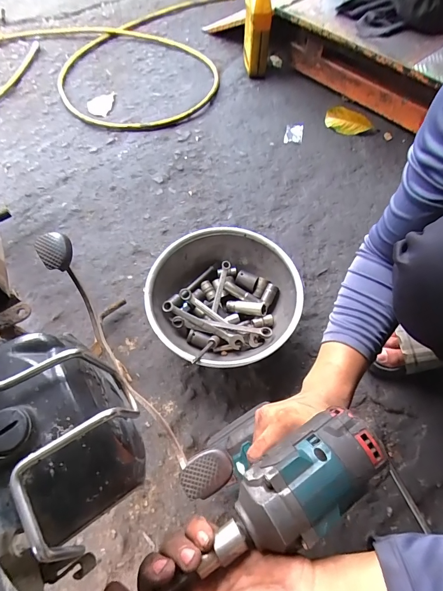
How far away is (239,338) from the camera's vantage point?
1.862ft

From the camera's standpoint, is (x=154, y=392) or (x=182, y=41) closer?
(x=154, y=392)

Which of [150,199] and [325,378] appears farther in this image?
[150,199]

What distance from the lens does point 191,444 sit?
20.59 inches

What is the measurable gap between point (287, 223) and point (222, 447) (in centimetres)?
49.9

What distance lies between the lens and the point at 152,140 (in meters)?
0.880

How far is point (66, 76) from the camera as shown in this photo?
1073 mm

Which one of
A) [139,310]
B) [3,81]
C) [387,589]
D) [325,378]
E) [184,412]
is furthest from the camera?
[3,81]

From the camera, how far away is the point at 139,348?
1.982 feet

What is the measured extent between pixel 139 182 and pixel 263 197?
0.310m

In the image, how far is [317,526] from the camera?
0.736 feet

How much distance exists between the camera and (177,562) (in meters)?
0.219

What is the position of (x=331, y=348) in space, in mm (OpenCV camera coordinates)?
(131, 64, 384)

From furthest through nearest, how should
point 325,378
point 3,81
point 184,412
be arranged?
point 3,81 > point 184,412 > point 325,378

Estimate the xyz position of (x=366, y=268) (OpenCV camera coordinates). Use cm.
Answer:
(18.6, -3.5, 41.4)

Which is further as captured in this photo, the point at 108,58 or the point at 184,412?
the point at 108,58

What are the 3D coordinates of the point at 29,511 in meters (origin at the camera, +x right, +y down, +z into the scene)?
(-0.094, 0.105, 0.157)

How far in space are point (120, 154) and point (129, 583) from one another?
890 mm

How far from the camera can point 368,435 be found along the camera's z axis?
247 millimetres

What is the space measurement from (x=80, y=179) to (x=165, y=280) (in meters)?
0.410

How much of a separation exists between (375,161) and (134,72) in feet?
2.748

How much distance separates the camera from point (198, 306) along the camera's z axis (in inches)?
23.35

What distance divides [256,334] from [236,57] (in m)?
0.994
